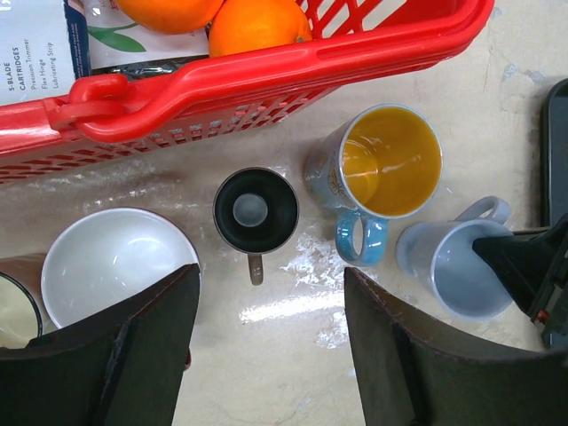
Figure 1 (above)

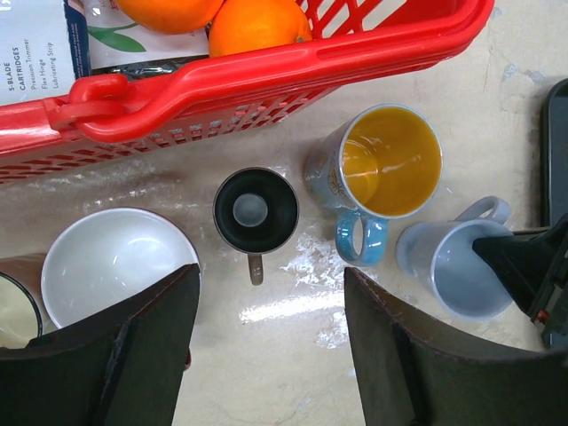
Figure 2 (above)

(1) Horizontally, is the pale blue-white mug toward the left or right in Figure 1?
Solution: Right
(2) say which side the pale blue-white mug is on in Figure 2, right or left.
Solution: Right
